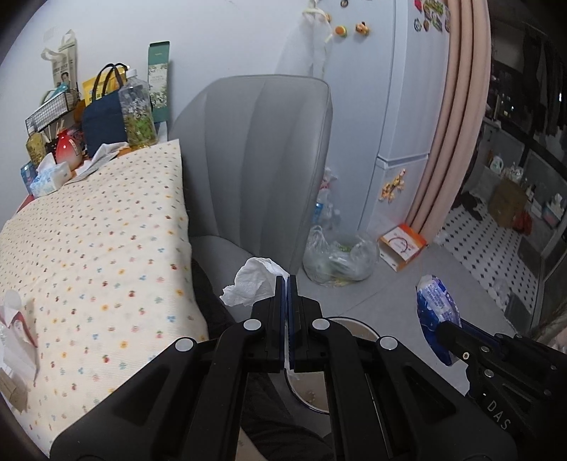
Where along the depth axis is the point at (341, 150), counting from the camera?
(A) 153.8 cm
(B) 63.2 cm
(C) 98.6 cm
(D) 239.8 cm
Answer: C
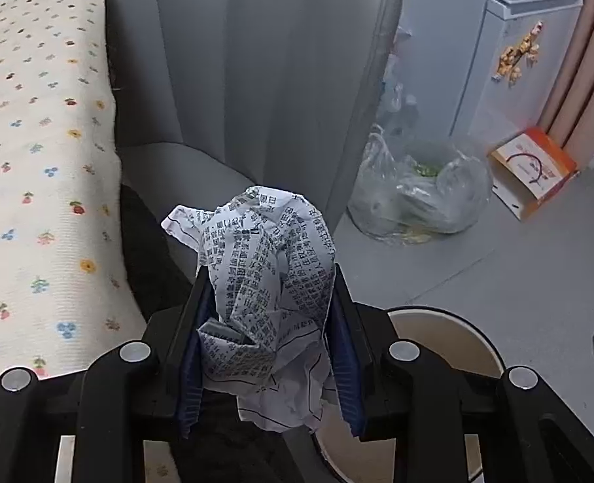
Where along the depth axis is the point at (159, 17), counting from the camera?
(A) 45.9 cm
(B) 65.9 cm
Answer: A
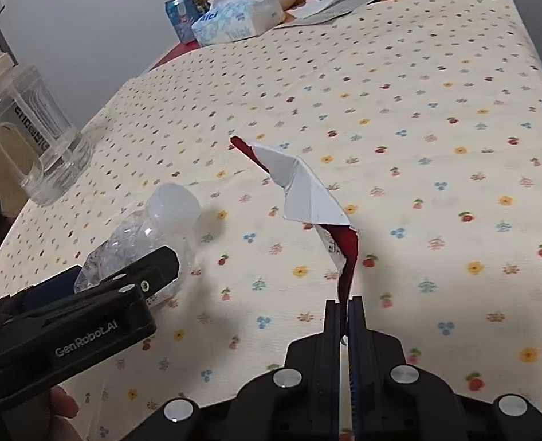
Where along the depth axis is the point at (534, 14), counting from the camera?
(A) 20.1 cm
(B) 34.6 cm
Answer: B
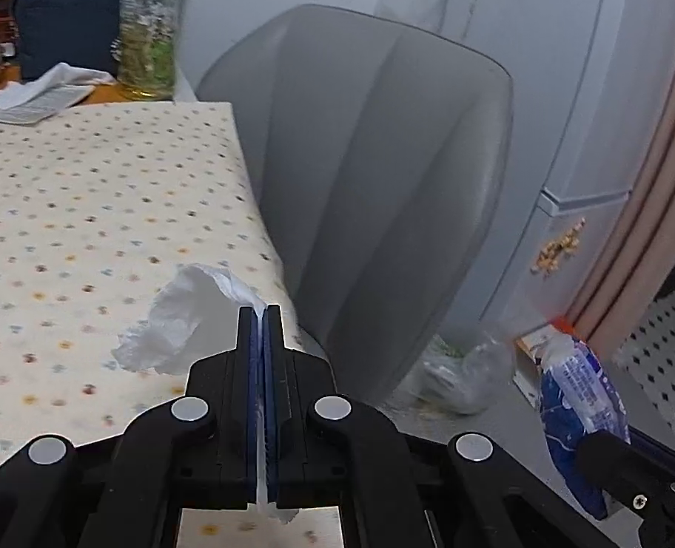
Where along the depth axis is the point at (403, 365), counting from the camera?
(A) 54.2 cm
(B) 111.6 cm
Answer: A
